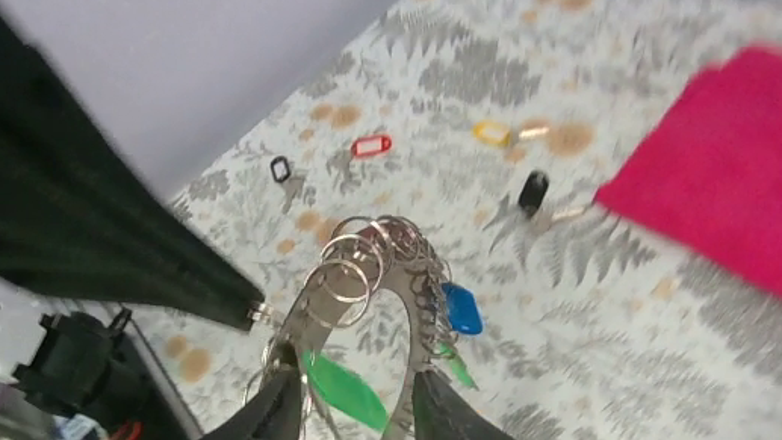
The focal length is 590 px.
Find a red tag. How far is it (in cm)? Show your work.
Pixel: (371, 145)
Opposite edges: (351, 150), (391, 142)
Span in pixels = sqrt((391 - 351)^2 + (150 - 142)^2) = 41 px
Real span: about 4.9 cm
Depth = focal length * real span / span in pixels = 590 * 4.9 / 41 = 70.5 cm
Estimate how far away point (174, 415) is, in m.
0.60
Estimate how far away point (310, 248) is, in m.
0.65
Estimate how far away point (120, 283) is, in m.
0.18
